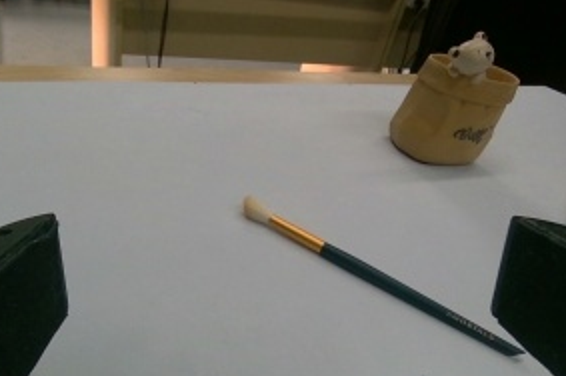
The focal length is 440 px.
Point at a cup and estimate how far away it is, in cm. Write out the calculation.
Location: (453, 107)
Opposite edges: (412, 88), (491, 131)
Size in pixels = sqrt((491 - 412)^2 + (131 - 88)^2) = 90 px
Real size ≈ 7.5 cm
Distance = focal length * real size / size in pixels = 440 * 7.5 / 90 = 36.7 cm
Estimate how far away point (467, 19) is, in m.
1.476
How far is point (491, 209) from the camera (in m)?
0.332
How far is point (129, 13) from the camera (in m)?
1.470
